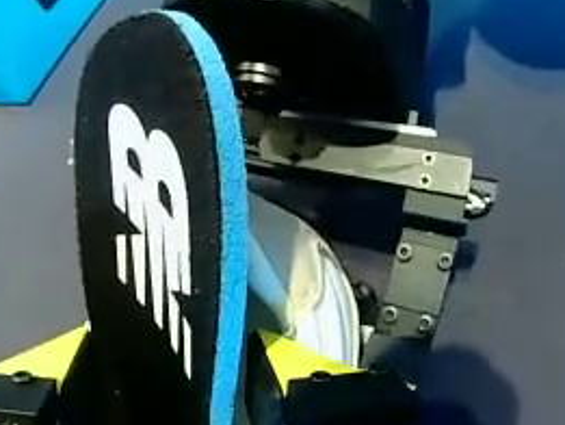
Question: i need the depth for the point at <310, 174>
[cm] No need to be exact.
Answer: 16 centimetres

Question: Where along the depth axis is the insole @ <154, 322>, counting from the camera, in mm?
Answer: 93 millimetres

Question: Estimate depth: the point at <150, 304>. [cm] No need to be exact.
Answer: 9 centimetres

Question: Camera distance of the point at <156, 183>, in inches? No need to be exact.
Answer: 3 inches

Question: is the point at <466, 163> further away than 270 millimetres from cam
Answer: no

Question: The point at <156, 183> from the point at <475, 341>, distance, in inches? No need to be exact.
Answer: 6 inches

